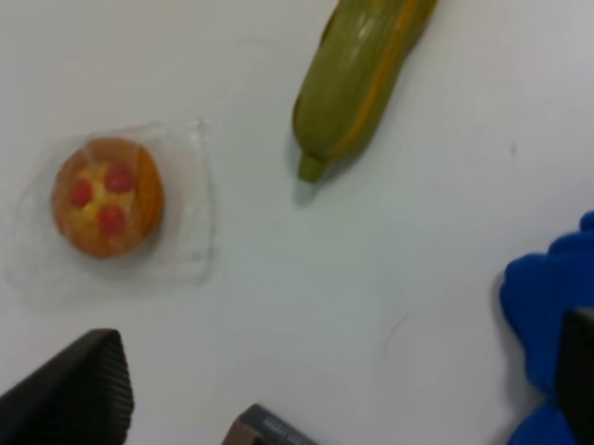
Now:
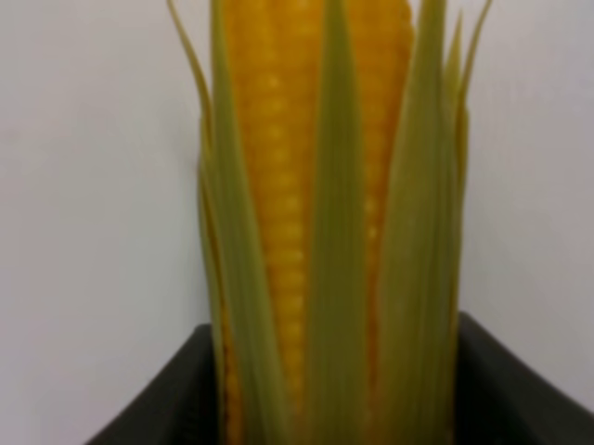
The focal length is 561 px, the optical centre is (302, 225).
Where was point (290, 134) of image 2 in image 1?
out of view
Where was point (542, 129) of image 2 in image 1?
out of view
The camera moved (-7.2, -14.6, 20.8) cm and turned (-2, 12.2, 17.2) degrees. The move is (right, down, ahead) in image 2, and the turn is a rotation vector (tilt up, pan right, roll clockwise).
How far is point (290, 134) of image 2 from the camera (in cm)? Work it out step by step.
Same point in image 1: out of view, so can't triangulate
Depth by eye: about 9.5 cm
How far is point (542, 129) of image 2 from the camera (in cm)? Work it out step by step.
Same point in image 1: out of view, so can't triangulate
Depth by eye: about 14.7 cm
